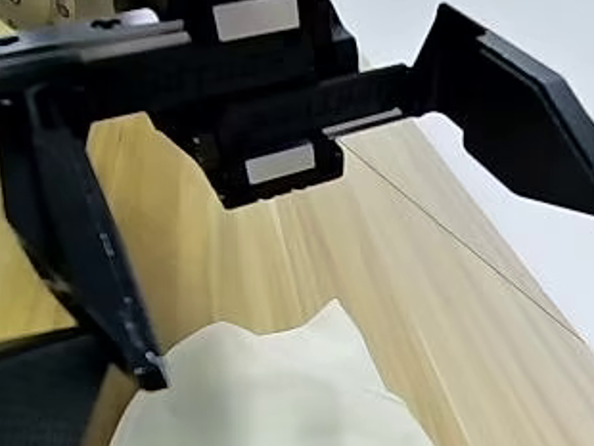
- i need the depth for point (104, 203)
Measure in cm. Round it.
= 11
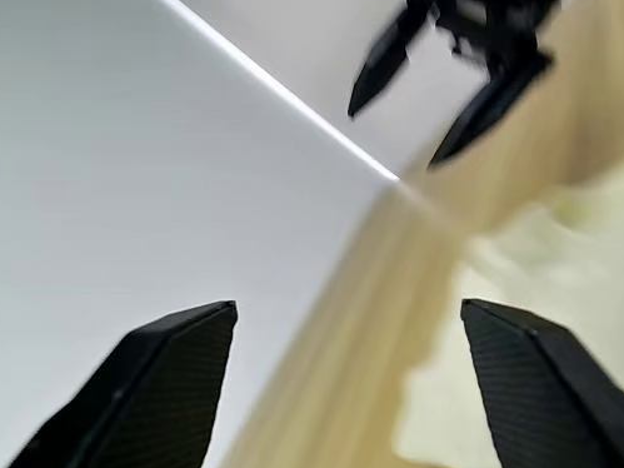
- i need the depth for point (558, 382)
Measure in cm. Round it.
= 6
